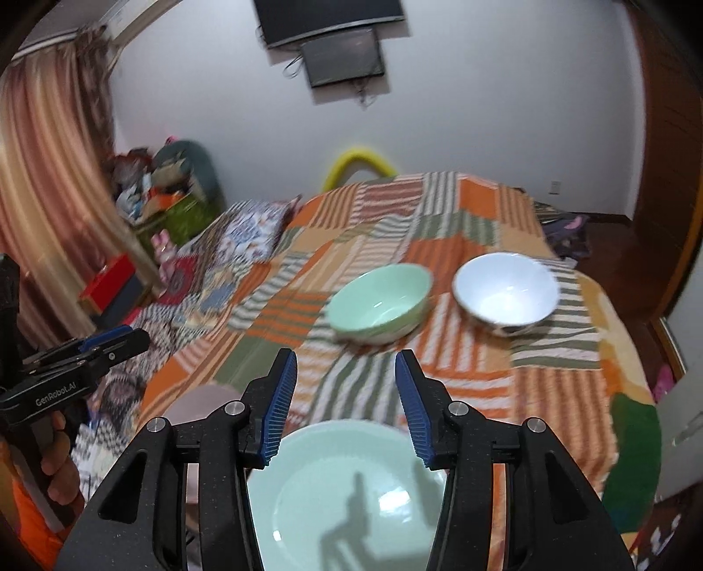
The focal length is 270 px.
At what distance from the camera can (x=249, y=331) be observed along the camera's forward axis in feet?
1.46

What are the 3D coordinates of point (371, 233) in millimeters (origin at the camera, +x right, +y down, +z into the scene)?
(61, -131, 600)

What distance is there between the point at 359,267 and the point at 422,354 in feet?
0.79

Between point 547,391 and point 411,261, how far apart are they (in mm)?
316

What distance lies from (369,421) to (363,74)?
1432mm

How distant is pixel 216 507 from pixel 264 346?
15.10 inches

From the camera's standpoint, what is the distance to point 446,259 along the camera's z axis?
17.10 inches

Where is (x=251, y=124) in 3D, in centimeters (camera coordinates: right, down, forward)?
(-54.3, -98.2, 131.3)

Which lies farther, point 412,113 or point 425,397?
point 412,113

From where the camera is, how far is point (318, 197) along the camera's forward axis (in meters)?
0.88

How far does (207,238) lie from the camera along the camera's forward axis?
897mm

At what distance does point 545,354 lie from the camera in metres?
0.25

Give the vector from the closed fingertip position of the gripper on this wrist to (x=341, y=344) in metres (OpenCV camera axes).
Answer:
(-0.004, 0.036, 0.242)

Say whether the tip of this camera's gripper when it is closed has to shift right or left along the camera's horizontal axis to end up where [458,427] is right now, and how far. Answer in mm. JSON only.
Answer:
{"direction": "right", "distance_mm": 33}

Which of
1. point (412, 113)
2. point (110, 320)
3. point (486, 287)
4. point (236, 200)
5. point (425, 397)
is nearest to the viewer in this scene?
point (425, 397)

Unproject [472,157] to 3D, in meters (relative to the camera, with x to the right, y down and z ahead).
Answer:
(0.737, -0.767, 1.291)

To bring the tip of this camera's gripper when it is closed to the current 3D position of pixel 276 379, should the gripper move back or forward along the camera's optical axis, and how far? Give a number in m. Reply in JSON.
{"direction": "back", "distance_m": 0.034}

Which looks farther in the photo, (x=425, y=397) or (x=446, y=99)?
(x=446, y=99)

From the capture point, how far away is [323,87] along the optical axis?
114.4 centimetres

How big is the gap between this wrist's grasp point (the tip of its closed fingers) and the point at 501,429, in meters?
0.08

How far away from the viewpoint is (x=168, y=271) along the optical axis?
92.5 centimetres

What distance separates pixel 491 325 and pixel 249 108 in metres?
1.63

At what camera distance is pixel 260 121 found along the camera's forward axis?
1.29m

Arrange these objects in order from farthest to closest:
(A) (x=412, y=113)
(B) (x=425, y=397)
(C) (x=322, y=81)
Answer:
(A) (x=412, y=113)
(C) (x=322, y=81)
(B) (x=425, y=397)

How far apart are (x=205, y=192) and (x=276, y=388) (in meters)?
1.70

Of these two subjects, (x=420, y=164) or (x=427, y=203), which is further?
(x=420, y=164)

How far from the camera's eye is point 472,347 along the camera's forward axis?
30.4cm
